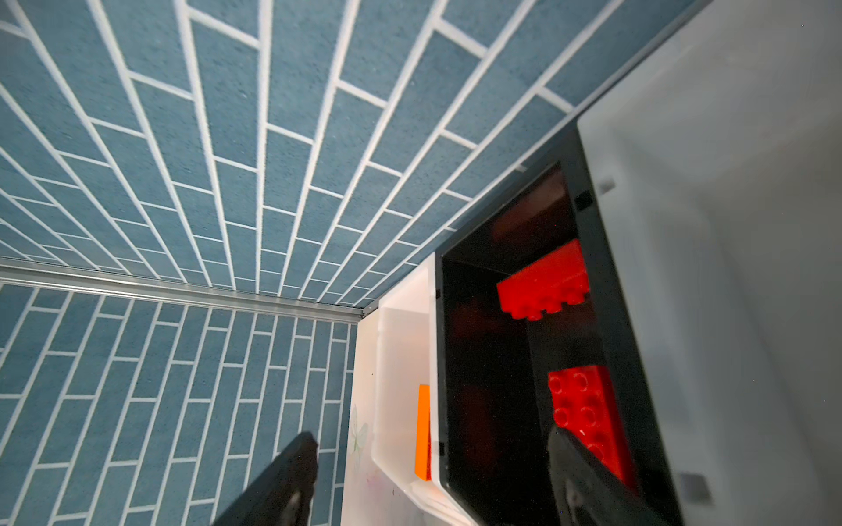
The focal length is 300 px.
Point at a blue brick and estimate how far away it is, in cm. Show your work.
Pixel: (355, 115)
Endpoints: (324, 137), (363, 150)
Apparent span = √((363 - 324)² + (150 - 137)²) = 41 px
Actual span ≈ 3.3 cm
Depth = focal length · actual span / apparent span = 300 · 3.3 / 41 = 24.1 cm
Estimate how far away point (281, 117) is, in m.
0.226
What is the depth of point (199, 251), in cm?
44.6
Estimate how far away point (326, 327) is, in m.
0.696
